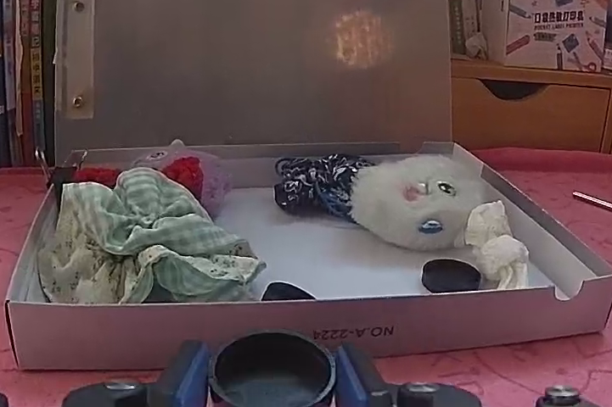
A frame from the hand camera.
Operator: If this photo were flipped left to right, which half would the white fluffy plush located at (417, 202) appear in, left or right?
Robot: Left.
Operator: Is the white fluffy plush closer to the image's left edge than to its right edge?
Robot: No.
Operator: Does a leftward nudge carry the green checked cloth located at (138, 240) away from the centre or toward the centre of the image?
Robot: Away from the centre.
